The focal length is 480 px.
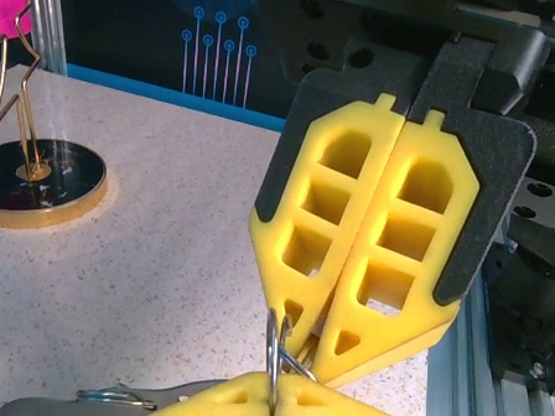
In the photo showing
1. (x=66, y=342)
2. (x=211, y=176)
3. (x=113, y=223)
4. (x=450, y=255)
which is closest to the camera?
(x=450, y=255)

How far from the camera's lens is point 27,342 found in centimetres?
37.3

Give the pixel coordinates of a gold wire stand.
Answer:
(31, 182)

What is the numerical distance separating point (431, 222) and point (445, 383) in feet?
1.16

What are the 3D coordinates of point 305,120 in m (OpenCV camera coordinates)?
(0.006, -0.020, 0.114)

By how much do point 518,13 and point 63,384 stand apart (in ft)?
1.19

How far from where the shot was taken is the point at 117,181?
1.880ft

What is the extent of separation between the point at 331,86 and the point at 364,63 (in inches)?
0.53

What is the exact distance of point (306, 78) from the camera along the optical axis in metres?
0.12

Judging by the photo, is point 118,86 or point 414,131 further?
point 118,86

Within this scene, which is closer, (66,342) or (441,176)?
(441,176)

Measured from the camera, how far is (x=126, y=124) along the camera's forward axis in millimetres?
694

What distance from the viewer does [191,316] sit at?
1.377 ft

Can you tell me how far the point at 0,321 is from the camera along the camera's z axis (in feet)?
1.26

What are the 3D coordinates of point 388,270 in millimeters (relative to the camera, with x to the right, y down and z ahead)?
(24, 14, 105)

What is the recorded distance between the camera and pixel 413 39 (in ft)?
0.37

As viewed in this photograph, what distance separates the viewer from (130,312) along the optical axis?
41.3 cm

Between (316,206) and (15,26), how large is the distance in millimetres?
495
